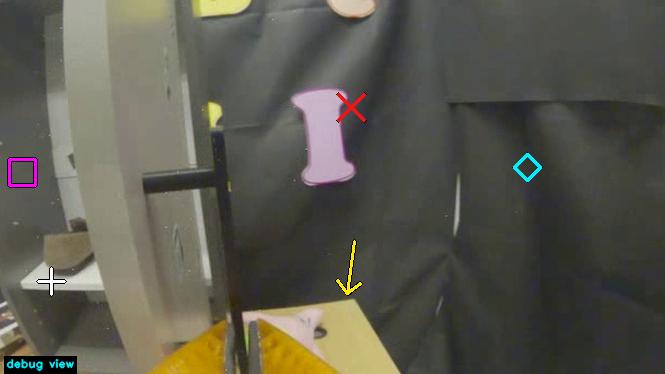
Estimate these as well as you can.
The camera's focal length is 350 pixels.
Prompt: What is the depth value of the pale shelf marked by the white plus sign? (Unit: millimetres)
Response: Maybe 407 mm.

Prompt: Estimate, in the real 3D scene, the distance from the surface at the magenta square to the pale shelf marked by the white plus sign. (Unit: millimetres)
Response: Around 225 mm, point to point.

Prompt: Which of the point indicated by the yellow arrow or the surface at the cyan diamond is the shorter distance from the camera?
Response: It's the surface at the cyan diamond.

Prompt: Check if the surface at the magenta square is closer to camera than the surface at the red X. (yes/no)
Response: yes

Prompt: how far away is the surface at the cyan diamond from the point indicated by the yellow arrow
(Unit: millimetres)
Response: Looks like 755 mm.

